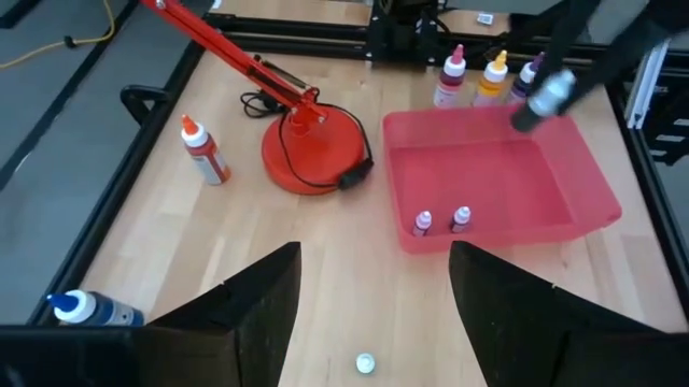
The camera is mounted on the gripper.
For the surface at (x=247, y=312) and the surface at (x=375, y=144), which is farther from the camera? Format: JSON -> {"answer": "surface at (x=375, y=144)"}
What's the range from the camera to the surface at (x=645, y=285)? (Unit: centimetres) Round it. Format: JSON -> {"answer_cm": 41}
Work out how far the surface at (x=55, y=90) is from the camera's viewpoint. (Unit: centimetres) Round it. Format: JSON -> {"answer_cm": 180}
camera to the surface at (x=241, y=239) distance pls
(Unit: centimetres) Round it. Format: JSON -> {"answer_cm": 45}
